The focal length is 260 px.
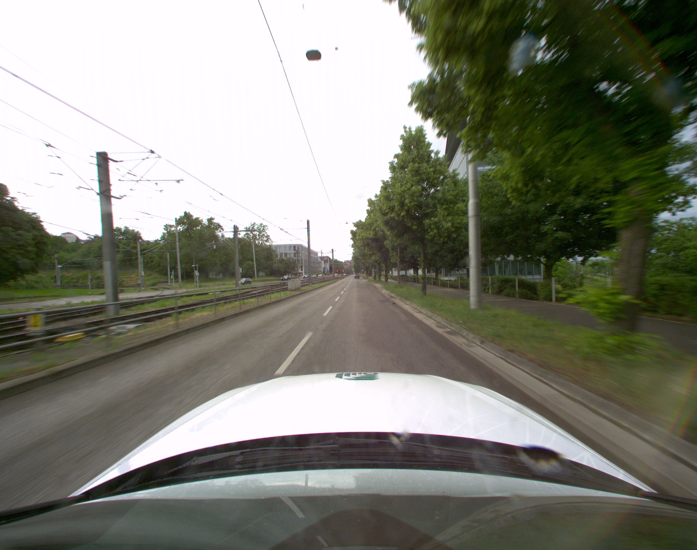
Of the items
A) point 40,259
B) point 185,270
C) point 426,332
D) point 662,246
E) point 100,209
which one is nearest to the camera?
point 426,332

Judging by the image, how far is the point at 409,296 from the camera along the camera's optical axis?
13.4 meters

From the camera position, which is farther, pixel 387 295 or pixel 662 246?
pixel 662 246

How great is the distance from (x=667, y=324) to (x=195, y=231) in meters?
67.0

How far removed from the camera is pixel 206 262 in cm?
5936

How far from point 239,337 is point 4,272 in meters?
40.9

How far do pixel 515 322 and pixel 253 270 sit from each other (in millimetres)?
76674

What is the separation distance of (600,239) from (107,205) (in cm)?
2242

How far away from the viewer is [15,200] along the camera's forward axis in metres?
30.2

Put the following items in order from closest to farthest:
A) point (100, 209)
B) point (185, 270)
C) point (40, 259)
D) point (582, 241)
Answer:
point (100, 209) → point (582, 241) → point (40, 259) → point (185, 270)

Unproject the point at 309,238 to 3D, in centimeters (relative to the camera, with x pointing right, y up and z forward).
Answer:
(-517, 409, 3096)

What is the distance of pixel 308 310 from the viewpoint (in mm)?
11553

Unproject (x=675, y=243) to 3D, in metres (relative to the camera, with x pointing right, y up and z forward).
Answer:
(30.91, 2.88, 25.06)

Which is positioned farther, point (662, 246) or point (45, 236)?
point (45, 236)

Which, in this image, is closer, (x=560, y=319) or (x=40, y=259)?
(x=560, y=319)

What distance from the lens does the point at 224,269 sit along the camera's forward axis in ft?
236

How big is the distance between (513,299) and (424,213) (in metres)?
5.90

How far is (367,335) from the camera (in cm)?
644

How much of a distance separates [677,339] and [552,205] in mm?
8538

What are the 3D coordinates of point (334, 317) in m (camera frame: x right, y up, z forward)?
(-0.68, -1.57, 9.52)

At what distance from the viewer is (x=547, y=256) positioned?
13.6 metres

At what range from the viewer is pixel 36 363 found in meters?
4.27

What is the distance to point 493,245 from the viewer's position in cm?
1384
